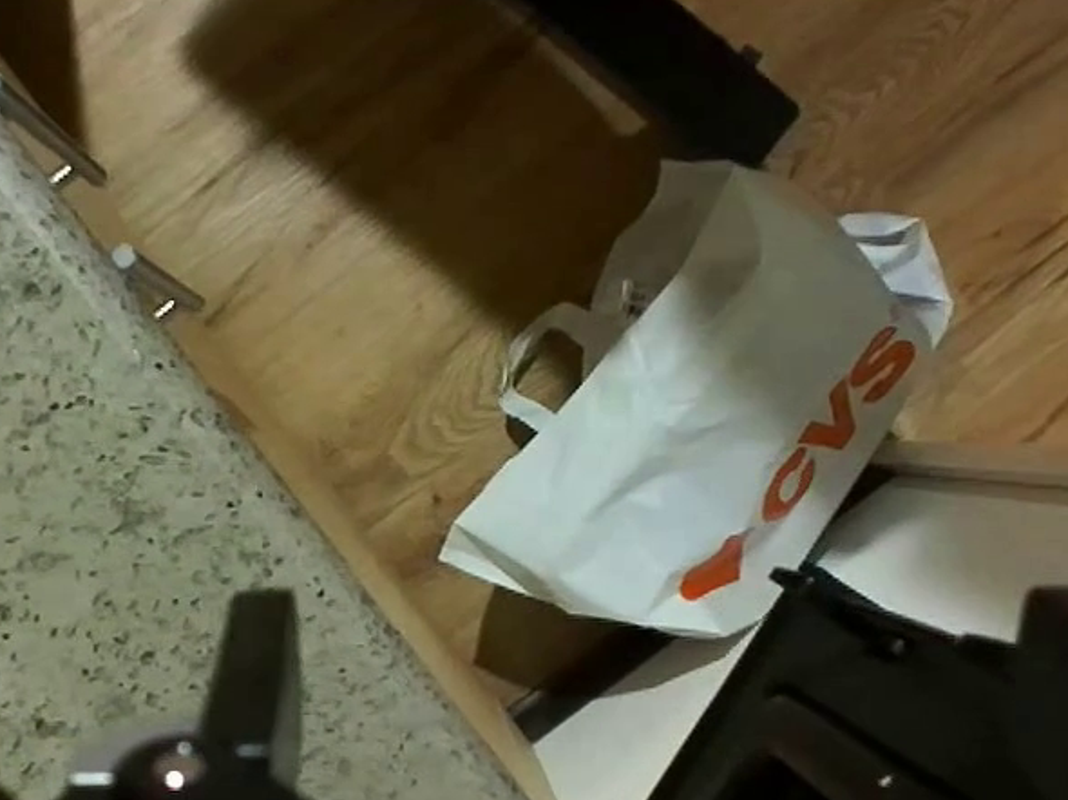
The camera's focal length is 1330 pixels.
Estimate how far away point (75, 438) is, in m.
0.390
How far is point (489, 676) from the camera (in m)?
1.223
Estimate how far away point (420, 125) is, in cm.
118.9
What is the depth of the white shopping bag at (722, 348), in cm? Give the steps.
Physical size ≈ 33.5 cm
Endpoints: (573, 613), (804, 203)
Size in the image = √((804 − 573)² + (613 − 203)²) = 471 px
Distance from the camera = focal length × physical size ÷ size in the image = 1330 × 33.5 ÷ 471 = 94.6 cm
